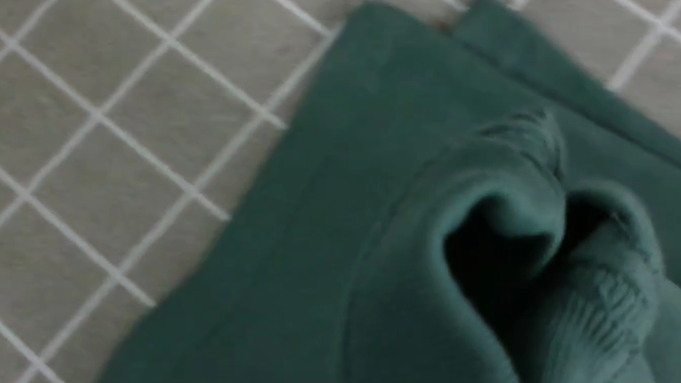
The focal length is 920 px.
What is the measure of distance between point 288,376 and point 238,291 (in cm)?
3.7

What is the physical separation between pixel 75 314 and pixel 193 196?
0.192ft

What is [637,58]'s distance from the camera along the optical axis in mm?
340

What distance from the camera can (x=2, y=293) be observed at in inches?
13.99

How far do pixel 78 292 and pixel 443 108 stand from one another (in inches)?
5.80

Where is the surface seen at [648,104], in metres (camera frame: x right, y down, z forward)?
(0.113, -0.033, 0.331)

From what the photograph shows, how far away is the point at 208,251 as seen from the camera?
1.123 ft

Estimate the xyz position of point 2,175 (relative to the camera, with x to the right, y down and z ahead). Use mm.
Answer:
(-126, -5, 374)

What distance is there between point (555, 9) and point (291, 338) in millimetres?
161

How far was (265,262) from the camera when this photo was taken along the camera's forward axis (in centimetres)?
33.5

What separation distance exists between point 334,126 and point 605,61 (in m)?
0.10

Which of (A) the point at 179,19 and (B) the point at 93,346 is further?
(A) the point at 179,19

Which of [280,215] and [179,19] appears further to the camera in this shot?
[179,19]

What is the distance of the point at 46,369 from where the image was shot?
1.117 ft

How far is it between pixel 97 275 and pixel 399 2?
0.15 m

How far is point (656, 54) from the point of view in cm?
34.0

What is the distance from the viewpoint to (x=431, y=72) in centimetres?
34.6

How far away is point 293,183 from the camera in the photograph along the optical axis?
345mm

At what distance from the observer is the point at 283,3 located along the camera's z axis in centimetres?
38.1

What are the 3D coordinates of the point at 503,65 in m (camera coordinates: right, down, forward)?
(0.060, -0.047, 0.341)

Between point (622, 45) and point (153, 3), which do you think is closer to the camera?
point (622, 45)
